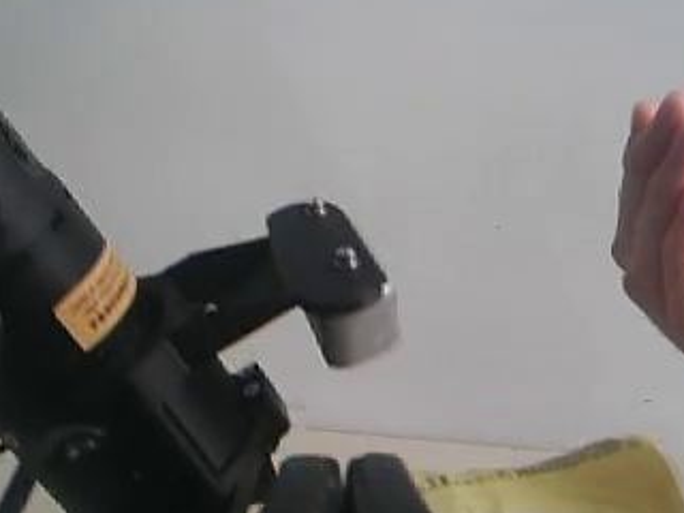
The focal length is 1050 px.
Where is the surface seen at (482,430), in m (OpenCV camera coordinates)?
(0.103, 0.128, 0.776)

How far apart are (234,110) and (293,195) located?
7.7 cm

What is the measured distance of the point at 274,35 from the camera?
740 millimetres

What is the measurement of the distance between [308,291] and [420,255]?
1.370ft

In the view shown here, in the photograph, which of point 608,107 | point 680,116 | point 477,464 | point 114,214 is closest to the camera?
point 680,116

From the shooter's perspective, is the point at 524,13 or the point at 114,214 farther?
the point at 114,214

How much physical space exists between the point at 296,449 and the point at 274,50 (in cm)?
29.7

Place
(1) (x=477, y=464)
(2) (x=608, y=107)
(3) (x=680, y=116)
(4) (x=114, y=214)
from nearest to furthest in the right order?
(3) (x=680, y=116)
(2) (x=608, y=107)
(1) (x=477, y=464)
(4) (x=114, y=214)

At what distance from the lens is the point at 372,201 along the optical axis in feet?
2.466

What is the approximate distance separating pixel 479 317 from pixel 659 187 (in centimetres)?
44.7

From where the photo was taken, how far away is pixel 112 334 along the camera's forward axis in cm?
31.1

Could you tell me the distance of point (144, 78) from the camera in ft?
2.596

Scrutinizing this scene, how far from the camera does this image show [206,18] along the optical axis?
756mm

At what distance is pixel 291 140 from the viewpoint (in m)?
0.761

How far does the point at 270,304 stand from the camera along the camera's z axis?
0.343m

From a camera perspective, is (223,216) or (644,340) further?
(223,216)

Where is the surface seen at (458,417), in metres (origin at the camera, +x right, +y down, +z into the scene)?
(0.086, 0.119, 0.780)

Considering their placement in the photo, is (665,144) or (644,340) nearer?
(665,144)

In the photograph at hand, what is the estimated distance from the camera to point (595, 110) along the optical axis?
0.672 m

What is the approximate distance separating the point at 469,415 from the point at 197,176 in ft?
0.891

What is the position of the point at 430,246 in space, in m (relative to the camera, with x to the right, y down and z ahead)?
(0.063, -0.007, 0.745)

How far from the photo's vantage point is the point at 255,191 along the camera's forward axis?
2.578 feet

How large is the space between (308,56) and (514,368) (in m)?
0.264
